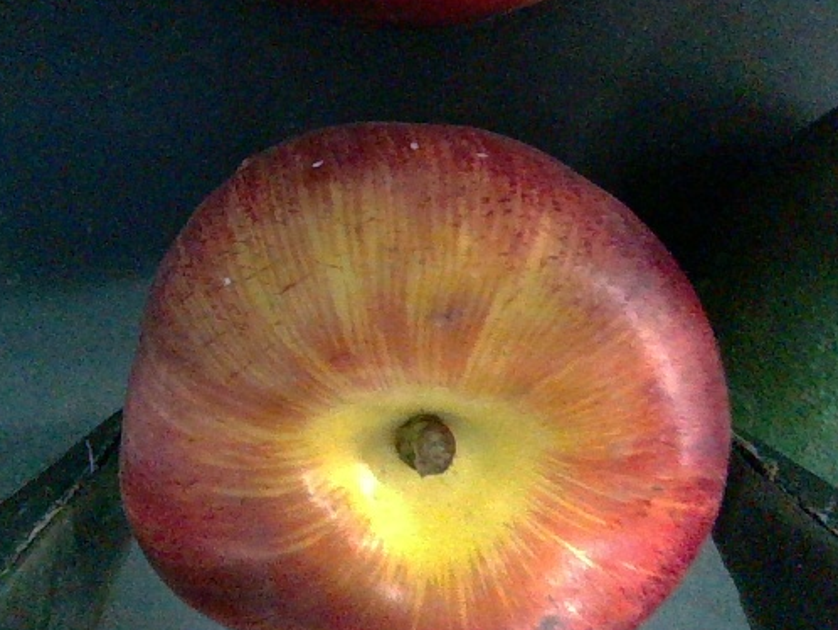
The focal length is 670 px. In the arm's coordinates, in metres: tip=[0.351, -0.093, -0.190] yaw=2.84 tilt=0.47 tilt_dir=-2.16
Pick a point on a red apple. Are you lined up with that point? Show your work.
Red apple: at (423, 411)
Going straight down, the gripper lands at: (416, 436)
Offset right in the image ~ -0.006 m
Offset up in the image ~ 0.012 m
Image right, in the arm's axes = (cos(yaw), sin(yaw)) = (cos(2.84), sin(2.84)) = (-0.955, 0.297)
Image up, in the arm's axes = (-sin(yaw), cos(yaw)) = (-0.297, -0.955)
Move = offset right * image right + offset up * image up = -0.006 * (-0.955, 0.297) + 0.012 * (-0.297, -0.955) = (0.002, -0.013) m
Target = tip + move = (0.351, -0.093) + (0.002, -0.013) = (0.353, -0.106) m
Length of the move = sqrt(0.002**2 + (-0.013)**2) = 0.013 m
Lined up (within 0.02 m)? 0.013 < 0.02, so yes
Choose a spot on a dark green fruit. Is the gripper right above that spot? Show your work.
Dark green fruit: at (837, 310)
Going straight down, the gripper lands at: (416, 436)
Offset right in the image ~ 0.047 m
Offset up in the image ~ 0.022 m
Image right, in the arm's axes = (cos(yaw), sin(yaw)) = (cos(2.84), sin(2.84)) = (-0.955, 0.297)
Image up, in the arm's axes = (-sin(yaw), cos(yaw)) = (-0.297, -0.955)
Move = offset right * image right + offset up * image up = 0.047 * (-0.955, 0.297) + 0.022 * (-0.297, -0.955) = (-0.051, -0.007) m
Target = tip + move = (0.351, -0.093) + (-0.051, -0.007) = (0.300, -0.100) m
Length of the move = sqrt((-0.051)**2 + (-0.007)**2) = 0.051 m
Lined up (within 0.02 m)? 0.051 >= 0.02, so no
